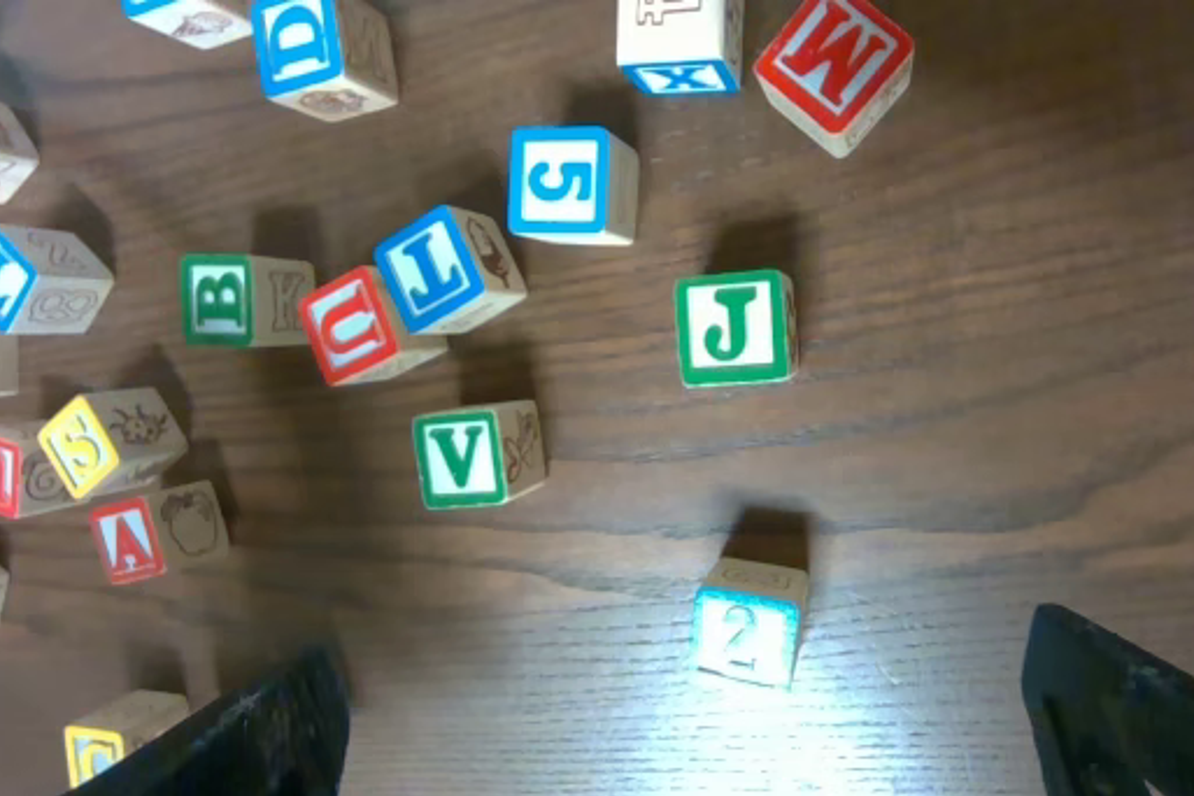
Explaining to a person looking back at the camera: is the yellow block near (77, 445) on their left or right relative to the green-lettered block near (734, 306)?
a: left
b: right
b
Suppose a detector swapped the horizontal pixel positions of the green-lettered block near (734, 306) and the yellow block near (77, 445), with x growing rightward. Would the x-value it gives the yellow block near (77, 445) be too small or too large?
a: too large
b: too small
a
